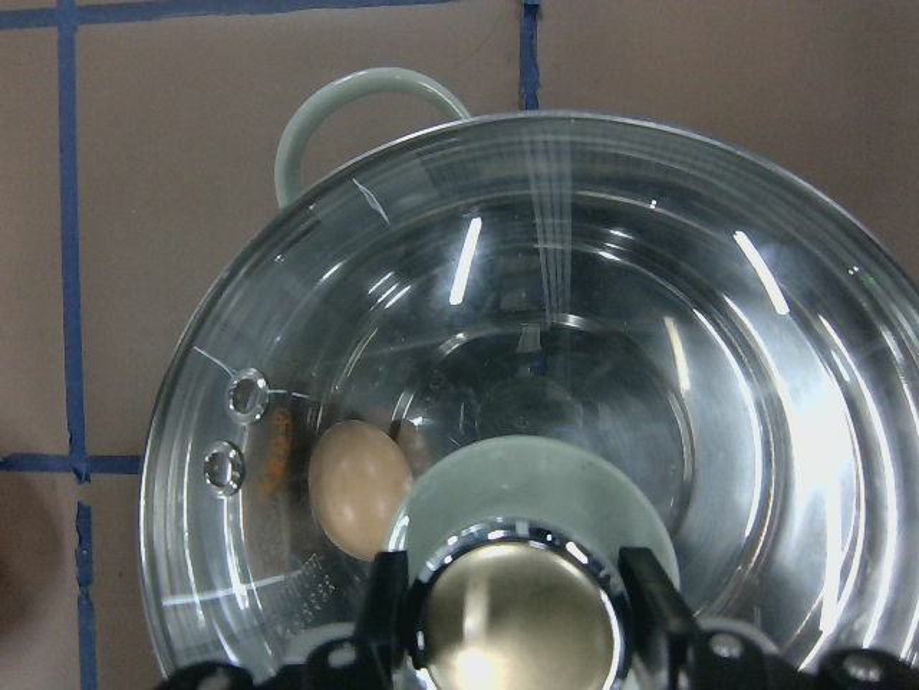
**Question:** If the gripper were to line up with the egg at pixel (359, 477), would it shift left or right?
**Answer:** left

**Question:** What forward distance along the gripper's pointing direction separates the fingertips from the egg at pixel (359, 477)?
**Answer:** 100 mm

